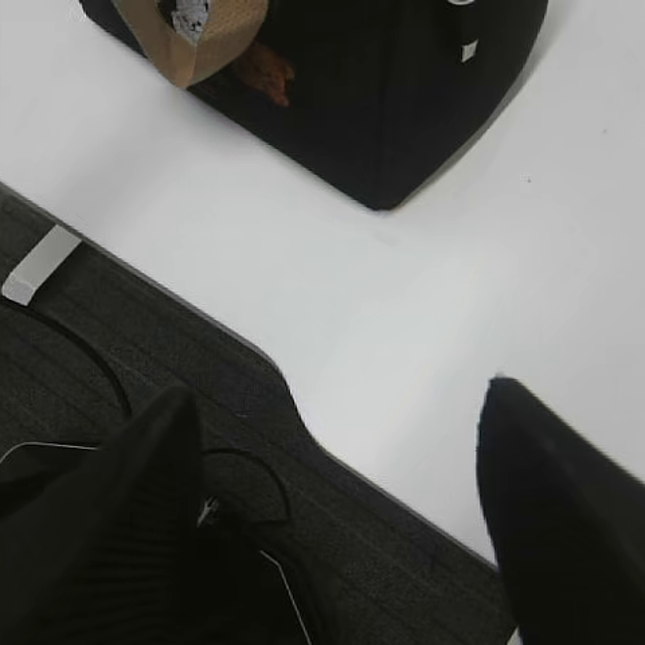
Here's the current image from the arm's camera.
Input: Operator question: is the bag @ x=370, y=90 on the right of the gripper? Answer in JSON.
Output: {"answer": true}
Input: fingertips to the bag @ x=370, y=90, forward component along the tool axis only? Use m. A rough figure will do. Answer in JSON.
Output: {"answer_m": 0.21}
